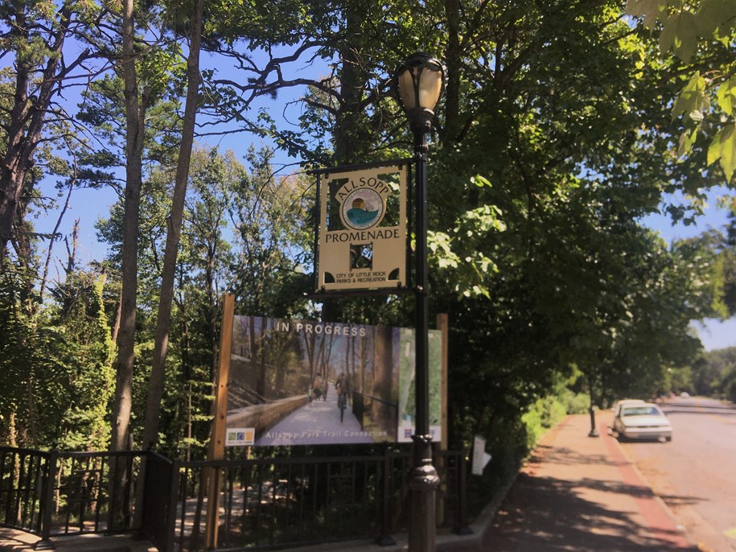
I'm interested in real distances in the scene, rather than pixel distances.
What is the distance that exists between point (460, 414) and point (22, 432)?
7166 mm

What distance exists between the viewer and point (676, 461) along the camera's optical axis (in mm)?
15391

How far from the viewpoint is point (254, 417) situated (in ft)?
17.9

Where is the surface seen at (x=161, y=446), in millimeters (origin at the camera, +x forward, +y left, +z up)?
(10805, 4127, -3413)

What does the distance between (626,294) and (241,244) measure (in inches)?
302

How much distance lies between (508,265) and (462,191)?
2.68m

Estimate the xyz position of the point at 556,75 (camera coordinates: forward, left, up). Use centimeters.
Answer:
(782, -272, 290)

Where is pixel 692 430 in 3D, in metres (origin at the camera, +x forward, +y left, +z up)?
(26.11, -15.64, -7.43)

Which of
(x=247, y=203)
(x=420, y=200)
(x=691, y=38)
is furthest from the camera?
(x=247, y=203)

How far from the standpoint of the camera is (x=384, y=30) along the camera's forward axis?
29.0 feet

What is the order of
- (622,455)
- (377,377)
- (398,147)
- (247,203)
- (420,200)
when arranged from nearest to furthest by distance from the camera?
(420,200) < (377,377) < (398,147) < (247,203) < (622,455)

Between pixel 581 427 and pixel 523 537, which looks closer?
pixel 523 537

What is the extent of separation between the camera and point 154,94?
26.9 ft

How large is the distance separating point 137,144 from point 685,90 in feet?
21.1

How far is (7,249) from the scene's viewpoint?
10641 mm

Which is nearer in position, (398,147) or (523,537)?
(523,537)

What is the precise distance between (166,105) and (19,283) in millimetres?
4659

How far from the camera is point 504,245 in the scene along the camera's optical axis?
8.70 meters

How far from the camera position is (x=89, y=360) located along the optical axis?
8852mm

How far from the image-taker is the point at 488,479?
9.41 metres

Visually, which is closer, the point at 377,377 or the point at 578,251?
the point at 377,377

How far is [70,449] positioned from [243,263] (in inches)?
190

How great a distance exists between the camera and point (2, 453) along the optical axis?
6.34m
